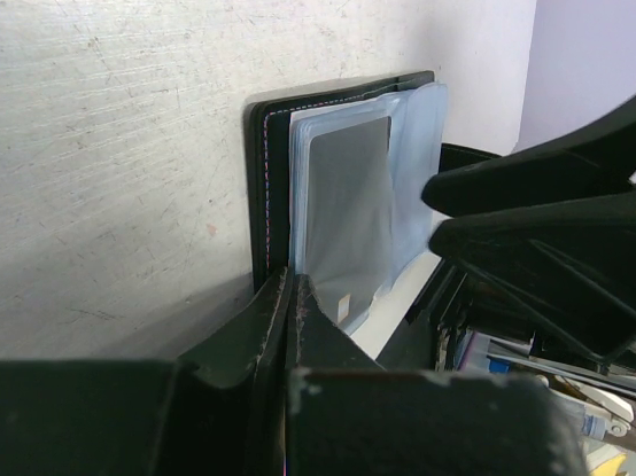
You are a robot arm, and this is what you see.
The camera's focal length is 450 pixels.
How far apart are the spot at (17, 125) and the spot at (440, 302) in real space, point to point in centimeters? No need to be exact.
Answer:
Looks like 33cm.
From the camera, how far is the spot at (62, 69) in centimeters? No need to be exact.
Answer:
About 8cm.
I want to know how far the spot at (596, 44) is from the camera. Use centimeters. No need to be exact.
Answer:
About 55cm from the camera.
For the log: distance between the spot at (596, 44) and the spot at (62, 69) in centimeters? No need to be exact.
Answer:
I'd say 65cm.
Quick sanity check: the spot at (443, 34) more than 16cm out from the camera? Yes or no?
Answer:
Yes.
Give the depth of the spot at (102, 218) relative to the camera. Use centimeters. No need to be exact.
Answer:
Roughly 9cm.
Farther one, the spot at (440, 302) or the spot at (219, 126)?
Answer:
Looks like the spot at (440, 302).
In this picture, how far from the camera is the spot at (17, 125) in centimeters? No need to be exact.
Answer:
About 7cm.
